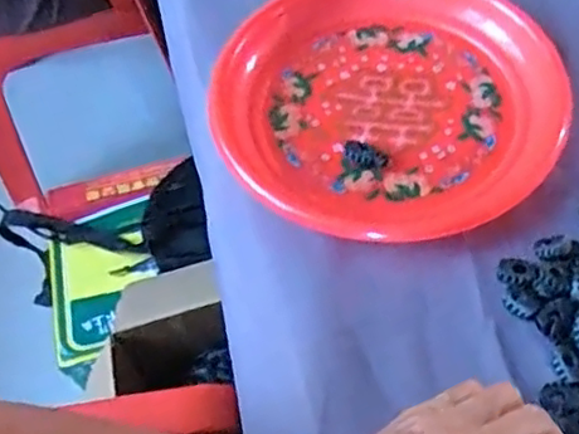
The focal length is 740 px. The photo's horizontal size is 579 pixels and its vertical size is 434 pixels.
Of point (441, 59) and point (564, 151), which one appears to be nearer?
point (564, 151)

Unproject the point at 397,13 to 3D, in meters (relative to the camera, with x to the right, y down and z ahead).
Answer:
(0.078, -0.147, 0.537)

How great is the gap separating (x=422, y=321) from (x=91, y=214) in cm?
75.9

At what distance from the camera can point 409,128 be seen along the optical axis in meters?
0.491

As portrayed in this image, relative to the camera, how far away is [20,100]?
1.590 m

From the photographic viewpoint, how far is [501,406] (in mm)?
327

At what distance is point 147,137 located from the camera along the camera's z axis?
162.8 centimetres

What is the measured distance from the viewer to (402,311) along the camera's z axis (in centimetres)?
42.5

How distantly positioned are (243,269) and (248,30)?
0.178 metres

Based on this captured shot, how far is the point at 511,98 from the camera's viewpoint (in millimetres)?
494

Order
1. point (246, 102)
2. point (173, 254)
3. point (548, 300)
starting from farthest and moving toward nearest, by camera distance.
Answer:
point (173, 254) → point (246, 102) → point (548, 300)

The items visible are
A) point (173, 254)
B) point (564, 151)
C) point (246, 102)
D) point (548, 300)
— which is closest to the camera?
point (548, 300)

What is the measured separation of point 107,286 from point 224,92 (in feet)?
1.855

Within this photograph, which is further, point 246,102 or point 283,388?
point 246,102

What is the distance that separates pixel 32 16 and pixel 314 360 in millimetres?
688

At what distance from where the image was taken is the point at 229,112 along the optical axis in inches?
19.52

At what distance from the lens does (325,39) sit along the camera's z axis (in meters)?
0.546

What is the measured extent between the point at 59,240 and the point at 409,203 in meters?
0.711

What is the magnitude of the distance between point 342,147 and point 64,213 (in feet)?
2.339

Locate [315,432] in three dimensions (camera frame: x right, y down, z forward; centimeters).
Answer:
(1.4, 11.7, 39.9)

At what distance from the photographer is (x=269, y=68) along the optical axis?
0.525 meters

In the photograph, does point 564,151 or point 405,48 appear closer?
point 564,151

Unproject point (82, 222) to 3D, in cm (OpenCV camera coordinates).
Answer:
(-28.4, 0.8, 107.3)
